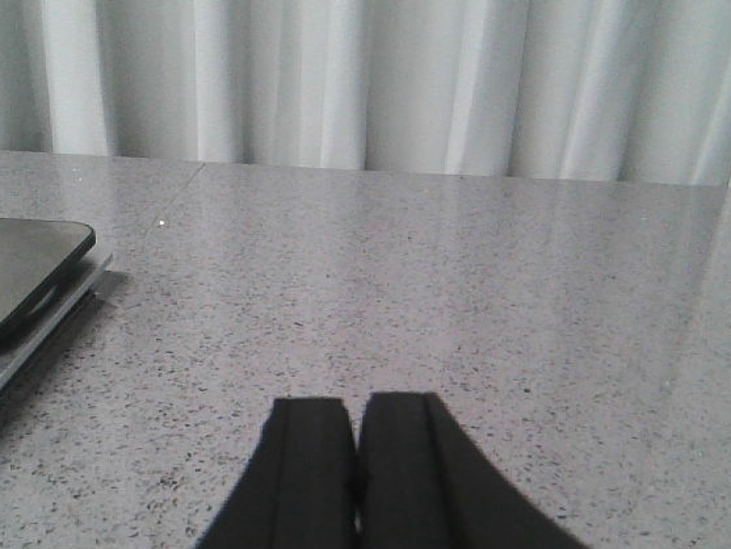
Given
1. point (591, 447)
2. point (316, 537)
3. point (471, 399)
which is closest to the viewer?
point (316, 537)

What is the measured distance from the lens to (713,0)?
0.662 metres

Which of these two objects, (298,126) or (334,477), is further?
(298,126)

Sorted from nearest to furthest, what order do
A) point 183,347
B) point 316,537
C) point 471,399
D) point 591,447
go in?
point 316,537 < point 591,447 < point 471,399 < point 183,347

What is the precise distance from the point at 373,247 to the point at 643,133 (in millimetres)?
408

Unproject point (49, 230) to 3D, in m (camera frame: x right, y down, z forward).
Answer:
(-0.183, -0.025, 0.369)

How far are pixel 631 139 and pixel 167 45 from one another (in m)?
0.512

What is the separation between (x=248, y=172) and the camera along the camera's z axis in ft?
2.145

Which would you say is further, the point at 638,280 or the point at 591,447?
the point at 638,280

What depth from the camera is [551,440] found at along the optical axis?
0.283 m

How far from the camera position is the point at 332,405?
0.101 m

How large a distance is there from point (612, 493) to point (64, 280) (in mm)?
280

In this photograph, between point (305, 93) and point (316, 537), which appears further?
point (305, 93)

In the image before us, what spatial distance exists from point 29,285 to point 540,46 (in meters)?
0.569

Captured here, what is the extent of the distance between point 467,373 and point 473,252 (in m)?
0.172

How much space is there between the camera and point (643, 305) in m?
0.418

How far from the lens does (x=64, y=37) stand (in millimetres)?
636

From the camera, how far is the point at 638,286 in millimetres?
445

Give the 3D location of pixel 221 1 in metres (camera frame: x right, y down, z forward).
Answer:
(-0.140, -0.264, 0.623)

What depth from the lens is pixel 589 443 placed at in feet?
0.932

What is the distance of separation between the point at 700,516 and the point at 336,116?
0.527 m

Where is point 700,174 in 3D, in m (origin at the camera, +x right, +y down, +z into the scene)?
(0.367, -0.111, 0.730)

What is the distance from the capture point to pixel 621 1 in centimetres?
64.7
